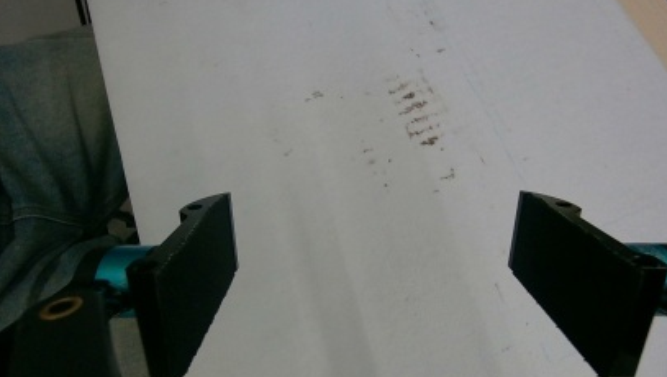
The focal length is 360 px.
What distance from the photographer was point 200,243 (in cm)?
8.0

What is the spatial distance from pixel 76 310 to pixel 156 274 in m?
0.013

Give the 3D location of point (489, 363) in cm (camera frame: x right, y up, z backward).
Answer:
(11.2, -12.6, -25.4)

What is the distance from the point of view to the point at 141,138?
28.6cm

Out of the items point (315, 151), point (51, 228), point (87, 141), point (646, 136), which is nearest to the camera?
point (315, 151)

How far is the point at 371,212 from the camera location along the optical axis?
0.924 feet

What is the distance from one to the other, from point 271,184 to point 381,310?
0.127 meters

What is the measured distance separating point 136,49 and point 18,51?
0.238 metres

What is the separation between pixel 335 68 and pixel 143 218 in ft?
0.661

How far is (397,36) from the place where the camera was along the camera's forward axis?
0.335 m

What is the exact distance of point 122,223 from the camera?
1.583 ft

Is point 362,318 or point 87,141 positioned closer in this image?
point 362,318

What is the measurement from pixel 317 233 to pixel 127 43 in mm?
236

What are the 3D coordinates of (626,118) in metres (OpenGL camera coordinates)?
(0.273, 0.065, -0.327)

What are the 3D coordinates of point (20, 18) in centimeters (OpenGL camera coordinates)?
(-91.8, 49.8, -104.7)

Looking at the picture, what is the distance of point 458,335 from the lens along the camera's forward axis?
0.848 ft

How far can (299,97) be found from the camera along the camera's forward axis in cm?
30.8

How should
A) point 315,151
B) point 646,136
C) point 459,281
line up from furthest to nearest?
point 646,136, point 315,151, point 459,281

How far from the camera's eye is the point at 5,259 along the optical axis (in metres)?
0.338

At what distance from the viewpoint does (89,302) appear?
6.0 centimetres

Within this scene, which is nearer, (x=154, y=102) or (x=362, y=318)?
(x=362, y=318)

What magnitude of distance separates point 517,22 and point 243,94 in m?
0.278

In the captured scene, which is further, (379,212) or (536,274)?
(379,212)
